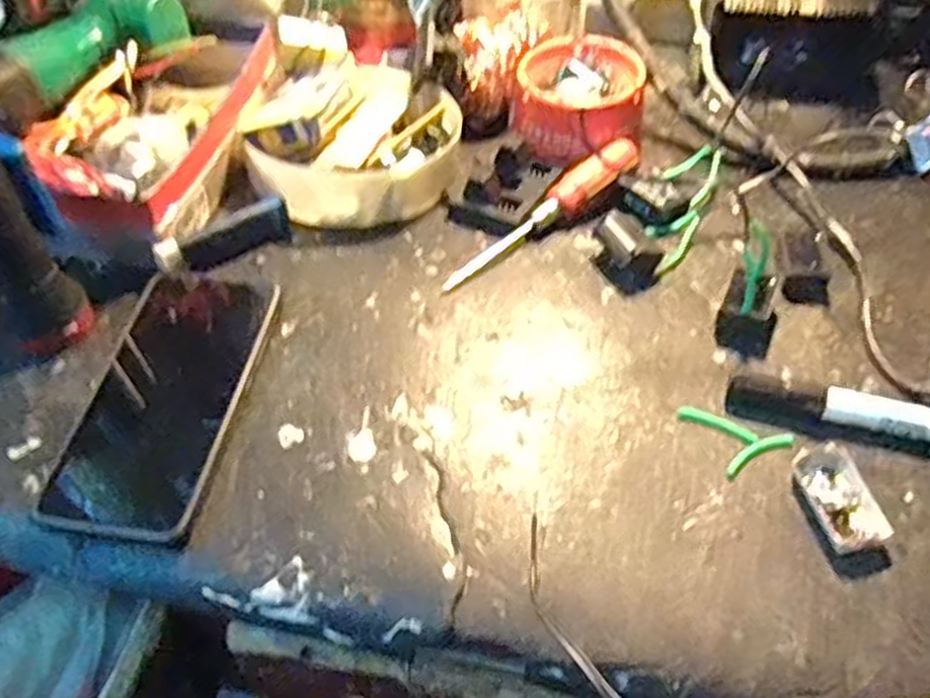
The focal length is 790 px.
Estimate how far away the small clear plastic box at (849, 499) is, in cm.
35.5
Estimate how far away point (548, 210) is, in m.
0.45
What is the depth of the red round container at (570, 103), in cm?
50.6
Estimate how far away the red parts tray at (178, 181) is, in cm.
48.1
